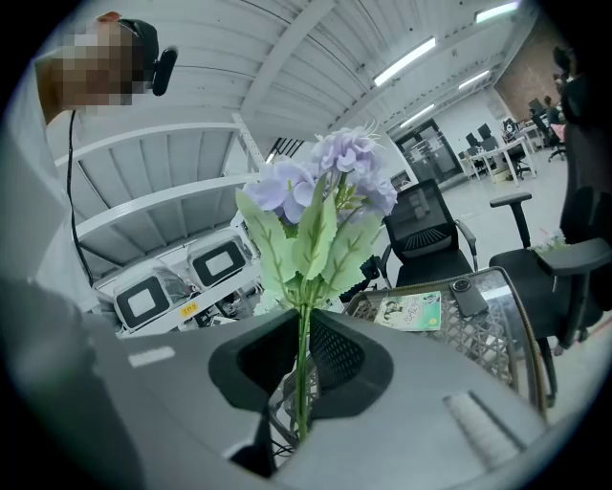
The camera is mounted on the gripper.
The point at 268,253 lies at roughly 108 millimeters from the camera.
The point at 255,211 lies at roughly 106 millimeters from the camera.
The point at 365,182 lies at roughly 110 millimeters from the camera.
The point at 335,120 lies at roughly 2524 millimeters from the camera.
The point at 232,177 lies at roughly 630 millimeters from the camera.
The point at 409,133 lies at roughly 3257 millimeters from the camera.
